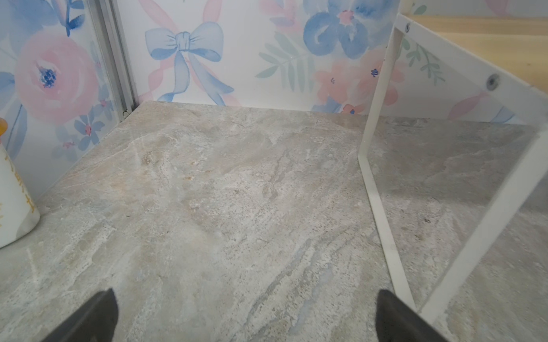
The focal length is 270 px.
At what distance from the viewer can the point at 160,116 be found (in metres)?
0.417

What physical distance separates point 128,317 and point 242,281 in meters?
0.088

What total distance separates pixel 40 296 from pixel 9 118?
21.5 cm

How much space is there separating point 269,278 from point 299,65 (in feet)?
1.119

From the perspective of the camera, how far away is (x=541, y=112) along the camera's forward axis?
0.382 ft

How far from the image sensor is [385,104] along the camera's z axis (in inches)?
18.80

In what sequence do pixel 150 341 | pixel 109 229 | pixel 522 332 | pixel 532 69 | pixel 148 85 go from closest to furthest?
1. pixel 532 69
2. pixel 150 341
3. pixel 522 332
4. pixel 109 229
5. pixel 148 85

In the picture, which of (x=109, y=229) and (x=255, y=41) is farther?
(x=255, y=41)

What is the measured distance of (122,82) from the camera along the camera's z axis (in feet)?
1.473

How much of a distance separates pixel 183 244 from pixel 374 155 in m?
0.264

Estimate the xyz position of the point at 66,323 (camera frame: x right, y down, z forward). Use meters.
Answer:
(-0.059, 0.040, 0.072)

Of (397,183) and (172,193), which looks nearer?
(172,193)

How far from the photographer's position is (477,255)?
0.159m

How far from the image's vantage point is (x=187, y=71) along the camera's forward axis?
46.2 centimetres

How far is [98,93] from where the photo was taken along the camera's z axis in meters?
0.423

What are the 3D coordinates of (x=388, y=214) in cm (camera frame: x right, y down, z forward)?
(11.5, 4.0, 29.2)

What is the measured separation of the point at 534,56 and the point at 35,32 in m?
0.480

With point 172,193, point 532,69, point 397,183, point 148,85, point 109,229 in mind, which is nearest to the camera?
point 532,69

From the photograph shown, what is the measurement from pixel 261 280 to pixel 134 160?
0.737 ft

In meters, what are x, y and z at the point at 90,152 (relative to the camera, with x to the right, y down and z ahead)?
(-0.251, -0.024, 0.337)

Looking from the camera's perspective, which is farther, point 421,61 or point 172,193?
point 421,61

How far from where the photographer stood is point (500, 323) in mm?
220

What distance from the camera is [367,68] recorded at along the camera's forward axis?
0.453 metres
